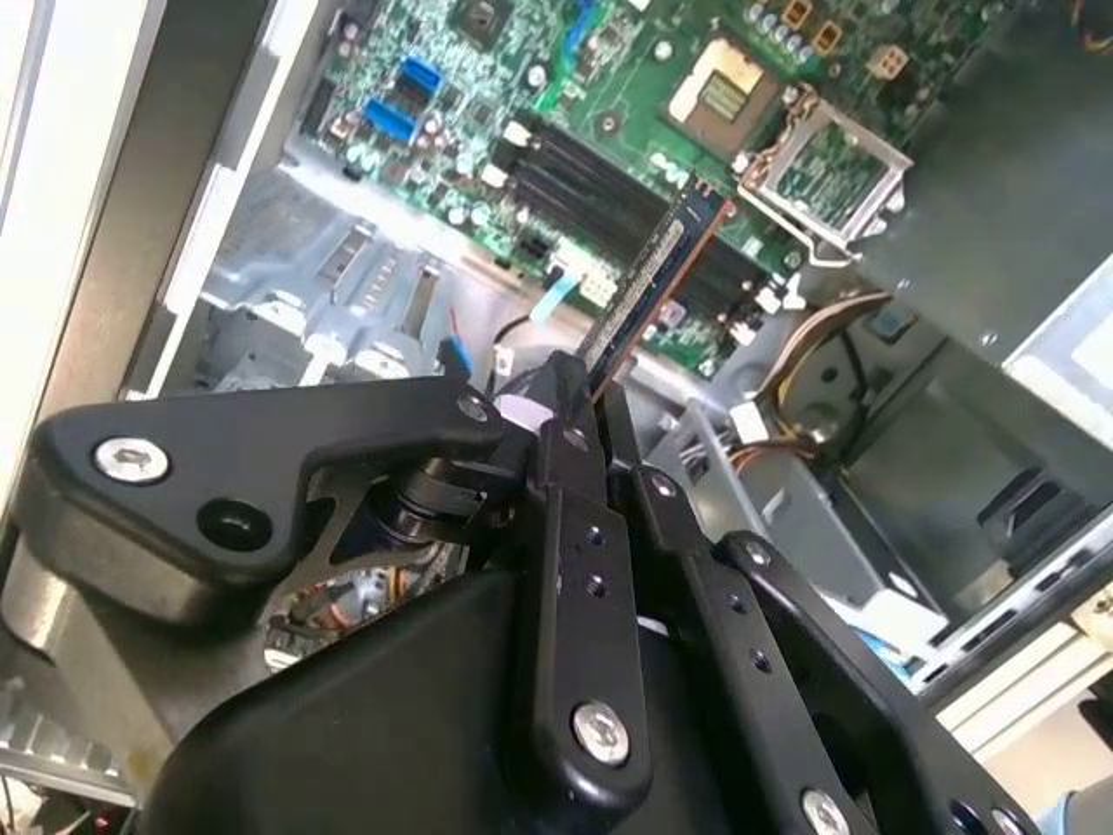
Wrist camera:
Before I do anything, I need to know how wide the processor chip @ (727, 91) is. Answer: About 4.1 cm.
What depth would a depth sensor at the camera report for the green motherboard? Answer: About 31.4 cm.
